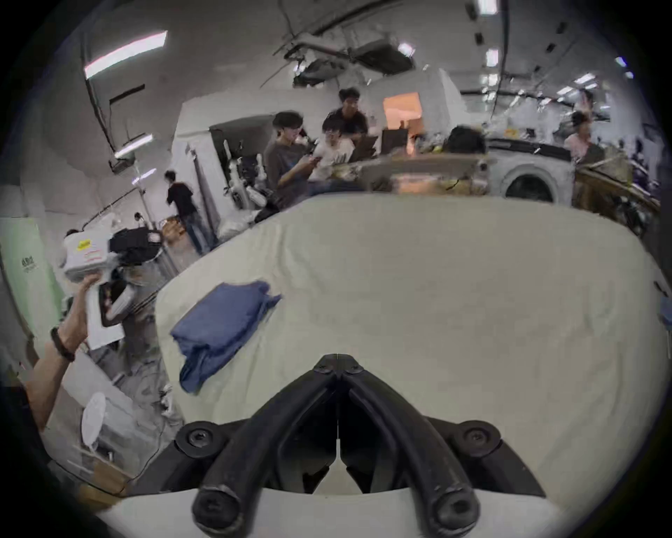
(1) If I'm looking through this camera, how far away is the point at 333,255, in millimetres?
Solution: It's 504 mm away.
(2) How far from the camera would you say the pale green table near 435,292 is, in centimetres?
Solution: Close to 30.8 cm.
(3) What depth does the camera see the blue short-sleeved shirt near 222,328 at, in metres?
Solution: It's roughly 0.328 m from the lens.
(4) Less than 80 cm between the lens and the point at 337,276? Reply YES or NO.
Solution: YES
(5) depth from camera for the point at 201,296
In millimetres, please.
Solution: Approximately 489 mm.
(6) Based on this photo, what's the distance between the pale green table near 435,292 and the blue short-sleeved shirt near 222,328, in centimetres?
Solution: They're about 39.1 cm apart.
